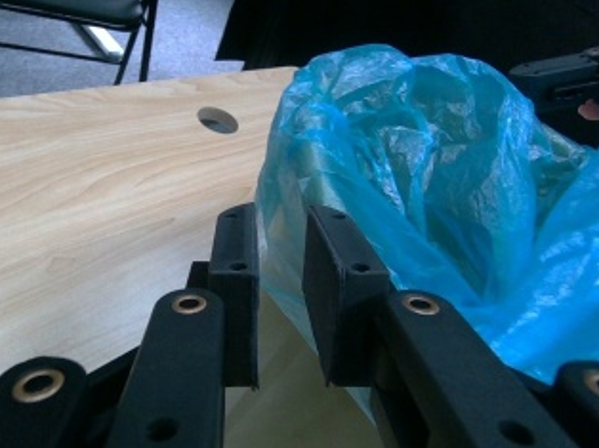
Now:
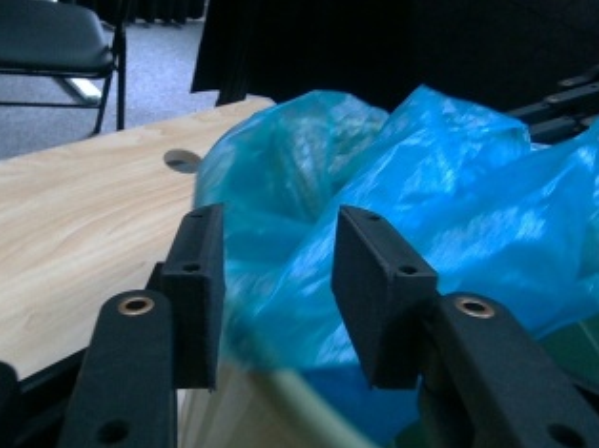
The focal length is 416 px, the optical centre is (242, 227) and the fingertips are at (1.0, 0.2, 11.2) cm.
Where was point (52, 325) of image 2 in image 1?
[76, 270]
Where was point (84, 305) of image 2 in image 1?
[111, 255]
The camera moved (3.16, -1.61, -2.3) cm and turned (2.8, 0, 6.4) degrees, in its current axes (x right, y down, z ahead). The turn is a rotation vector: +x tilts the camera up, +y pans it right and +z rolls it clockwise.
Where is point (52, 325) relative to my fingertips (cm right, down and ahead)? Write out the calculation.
Same point in image 1: (76, 270)
Lens distortion: small
Corrected for the turn = (76, 270) rotated by (-2.8, 0, -6.4) degrees = (82, 309)
Parallax in x = 82 - 52 = 30 px
Pixels from centre = 82 - 242 = -160 px
Depth = (focal length × move right - pixels from centre × move ahead) / parallax = (416 × 3.16 - (-160) × (-2.3)) / 30 = (1314.56 - 368) / 30 = 946.56 / 30 = 31.6 cm
Right of the camera = (x - centre x) × depth / focal length = (52 - 242) × 31.6 / 416 = -14.4 cm
Down from the camera = (y - centre y) × depth / focal length = (325 - 227) × 31.6 / 416 = 7.4 cm
Offset = (right, down, depth) - fingertips = (-14.4, 7.4, 31.6) - (1.0, 0.2, 11.2) = (-15.4, 7.2, 20.4) cm
Would closing now pinch that exact spot? no
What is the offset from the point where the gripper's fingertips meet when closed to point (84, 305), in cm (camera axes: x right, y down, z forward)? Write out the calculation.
Same point in image 1: (111, 255)
Lens distortion: small
Corrected for the turn = (111, 255) rotated by (-2.8, 0, -6.4) degrees = (115, 290)
Parallax in x = 115 - 84 = 31 px
Pixels from centre = 115 - 242 = -127 px
Depth = (focal length × move right - pixels from centre × move ahead) / parallax = (416 × 3.16 - (-127) × (-2.3)) / 31 = (1314.56 - 292.1) / 31 = 1022.46 / 31 = 33.0 cm
Right of the camera = (x - centre x) × depth / focal length = (84 - 242) × 33.0 / 416 = -12.5 cm
Down from the camera = (y - centre y) × depth / focal length = (305 - 227) × 33.0 / 416 = 6.2 cm
Offset = (right, down, depth) - fingertips = (-12.5, 6.2, 33.0) - (1.0, 0.2, 11.2) = (-13.5, 6.0, 21.8) cm
Would closing now pinch that exact spot? no
